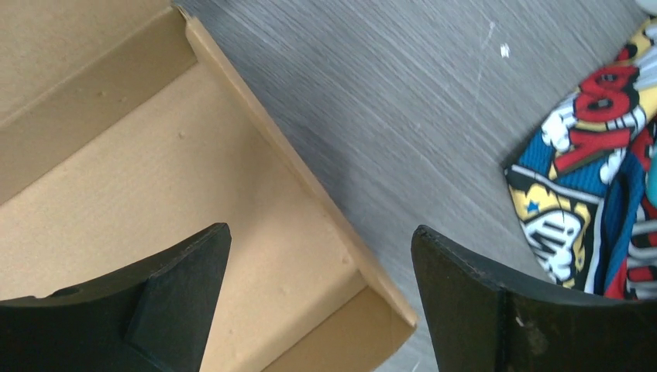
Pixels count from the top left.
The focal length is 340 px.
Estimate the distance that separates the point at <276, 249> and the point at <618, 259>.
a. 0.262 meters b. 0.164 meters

a. 0.262 meters

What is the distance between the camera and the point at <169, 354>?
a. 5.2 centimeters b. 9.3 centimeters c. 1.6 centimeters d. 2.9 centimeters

b. 9.3 centimeters

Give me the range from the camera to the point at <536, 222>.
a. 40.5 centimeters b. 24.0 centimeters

b. 24.0 centimeters

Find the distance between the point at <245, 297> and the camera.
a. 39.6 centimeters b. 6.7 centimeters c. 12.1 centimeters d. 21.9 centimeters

d. 21.9 centimeters

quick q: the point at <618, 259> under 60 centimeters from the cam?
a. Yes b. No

a. Yes

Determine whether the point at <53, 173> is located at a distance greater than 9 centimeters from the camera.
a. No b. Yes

b. Yes

